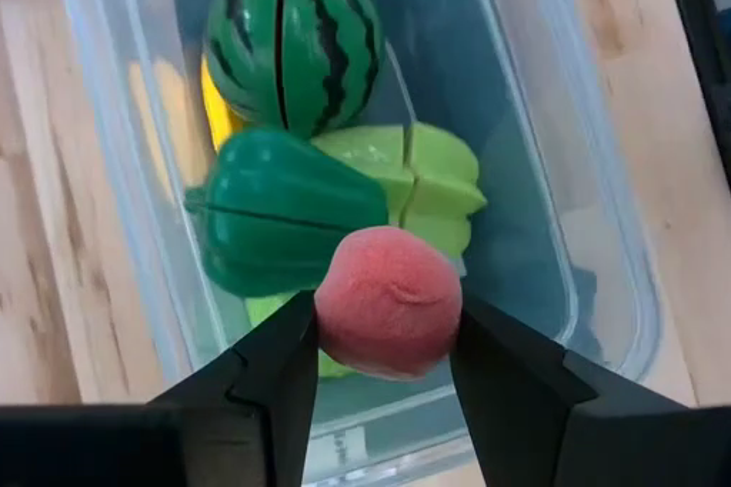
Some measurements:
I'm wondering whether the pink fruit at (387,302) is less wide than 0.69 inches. No.
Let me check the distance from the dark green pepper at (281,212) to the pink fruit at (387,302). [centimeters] Approximately 4.5 centimeters.
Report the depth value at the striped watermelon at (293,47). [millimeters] It's 138 millimeters away.
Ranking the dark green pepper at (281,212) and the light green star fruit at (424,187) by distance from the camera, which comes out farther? The light green star fruit is further away.
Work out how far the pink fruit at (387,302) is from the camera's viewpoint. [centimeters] About 8.9 centimeters from the camera.
